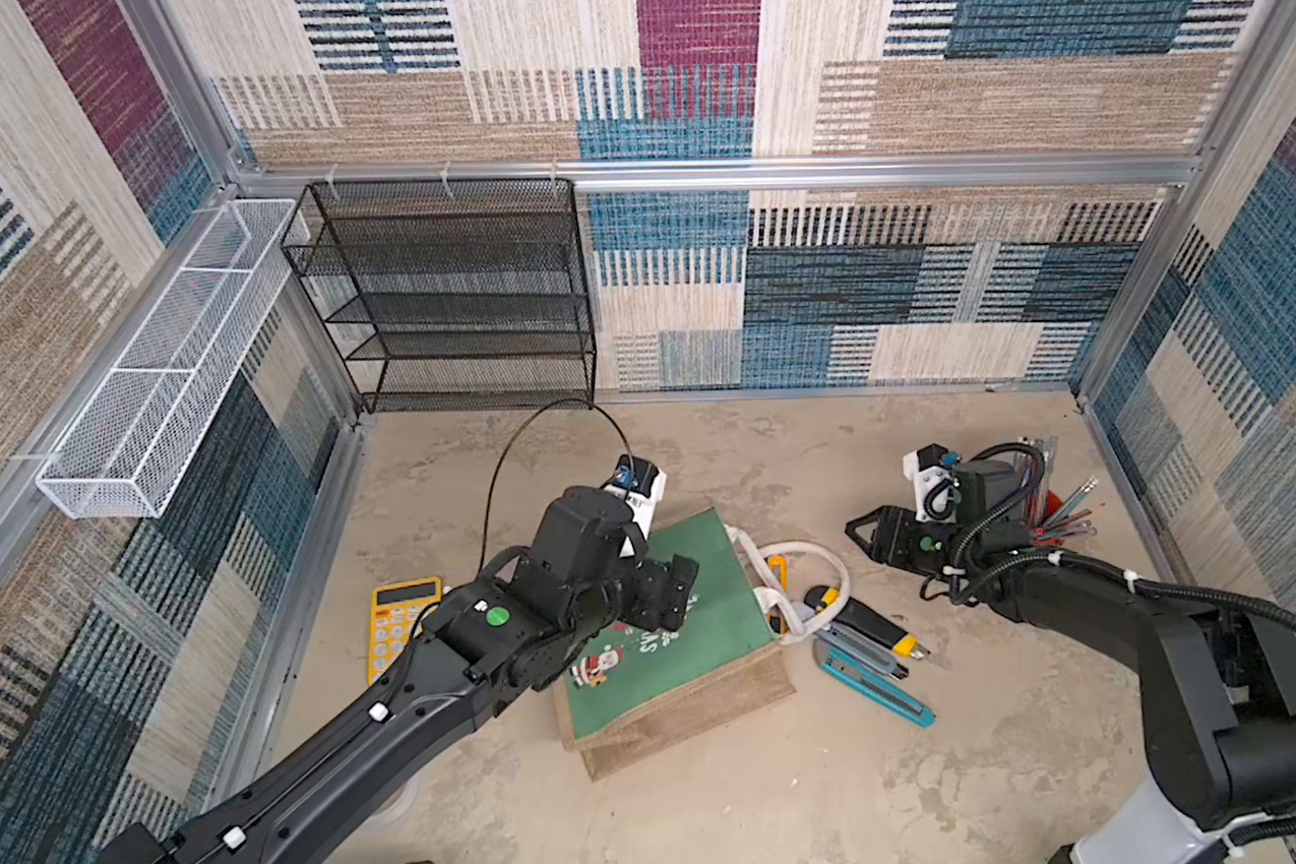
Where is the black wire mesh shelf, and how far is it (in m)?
(430, 293), 1.114 m
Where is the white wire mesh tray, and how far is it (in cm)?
(249, 246), 93.7 cm
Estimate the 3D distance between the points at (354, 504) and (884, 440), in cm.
79.9
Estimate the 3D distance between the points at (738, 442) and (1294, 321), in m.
0.69
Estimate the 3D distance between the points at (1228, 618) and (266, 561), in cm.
107.0
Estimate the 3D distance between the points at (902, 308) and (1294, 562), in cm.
57.7
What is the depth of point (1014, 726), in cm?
89.5
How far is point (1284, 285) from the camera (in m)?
0.85
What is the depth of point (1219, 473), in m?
0.97
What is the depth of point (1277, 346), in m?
0.87
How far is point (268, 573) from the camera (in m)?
1.04
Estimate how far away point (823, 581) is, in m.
1.01
